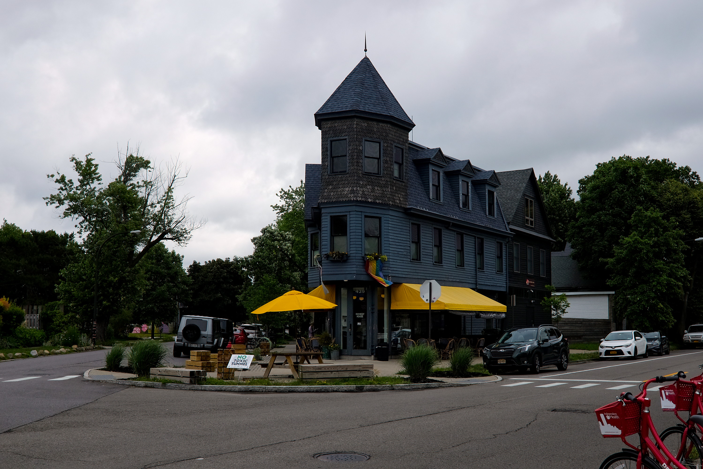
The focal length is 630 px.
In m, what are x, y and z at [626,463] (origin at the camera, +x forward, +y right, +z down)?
(4.88, 2.12, 1.76)

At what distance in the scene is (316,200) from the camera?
1298 inches

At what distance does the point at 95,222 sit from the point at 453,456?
156 ft

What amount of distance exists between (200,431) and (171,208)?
44.6 m

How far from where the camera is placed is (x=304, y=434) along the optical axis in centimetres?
930

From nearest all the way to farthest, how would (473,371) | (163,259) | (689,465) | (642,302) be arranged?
(689,465) < (473,371) < (642,302) < (163,259)

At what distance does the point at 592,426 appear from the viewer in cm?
1018

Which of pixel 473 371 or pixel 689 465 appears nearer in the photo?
pixel 689 465

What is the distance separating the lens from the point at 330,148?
2777 cm

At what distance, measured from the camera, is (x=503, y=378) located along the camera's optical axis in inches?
794

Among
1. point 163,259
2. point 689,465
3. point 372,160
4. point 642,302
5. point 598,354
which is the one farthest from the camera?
point 163,259

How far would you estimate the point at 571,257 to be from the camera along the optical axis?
179 feet

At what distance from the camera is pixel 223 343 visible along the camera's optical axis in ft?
92.6

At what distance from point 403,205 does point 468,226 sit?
5.84m

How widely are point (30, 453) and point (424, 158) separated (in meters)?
25.0

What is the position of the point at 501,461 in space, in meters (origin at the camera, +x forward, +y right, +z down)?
(7.59, 1.79, 2.71)

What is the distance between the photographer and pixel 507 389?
53.2ft

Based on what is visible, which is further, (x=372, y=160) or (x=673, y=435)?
(x=372, y=160)

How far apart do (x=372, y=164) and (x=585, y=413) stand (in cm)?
1778

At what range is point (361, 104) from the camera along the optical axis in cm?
2780

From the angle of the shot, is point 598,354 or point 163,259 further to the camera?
point 163,259

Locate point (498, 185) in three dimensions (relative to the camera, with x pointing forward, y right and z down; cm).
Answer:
(3675, 849, -285)

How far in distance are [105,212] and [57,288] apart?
8592 mm
